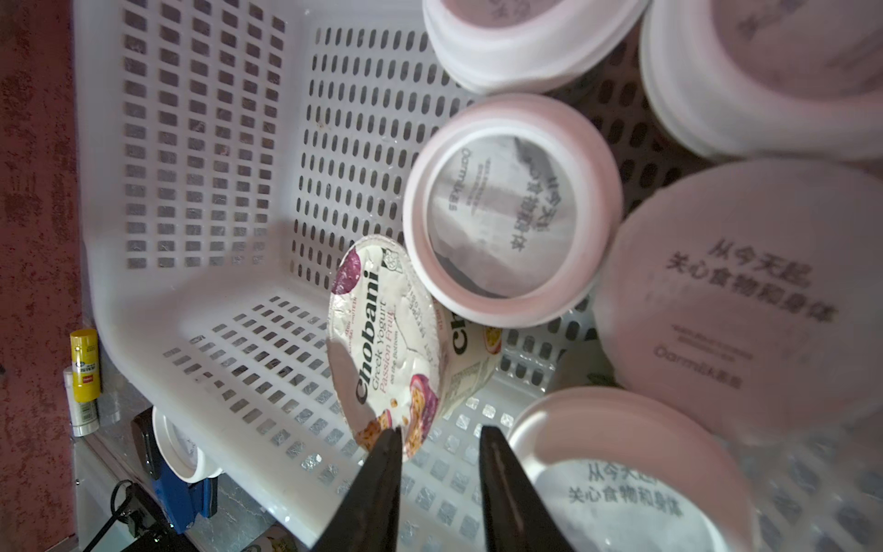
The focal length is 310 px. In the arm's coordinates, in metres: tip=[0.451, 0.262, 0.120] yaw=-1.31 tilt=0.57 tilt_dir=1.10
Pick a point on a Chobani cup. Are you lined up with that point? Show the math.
Chobani cup: at (412, 359)
Where the gripper would land: (491, 373)
Offset right in the image ≈ -0.023 m
Offset up in the image ≈ 0.014 m
Image right, in the arm's axes = (cos(yaw), sin(yaw)) = (cos(-1.31), sin(-1.31)) = (0.258, -0.966)
Image up, in the arm's axes = (-sin(yaw), cos(yaw)) = (0.966, 0.258)
Move = offset right · image right + offset up · image up = -0.023 · (0.258, -0.966) + 0.014 · (0.966, 0.258) = (0.008, 0.026) m
Goal = tip + move = (0.451, 0.262) + (0.008, 0.026) = (0.459, 0.288) m
Length of the move = √(0.008² + 0.026²) = 0.027 m
Lined up (within 0.02 m)? 0.027 ≥ 0.02, so no
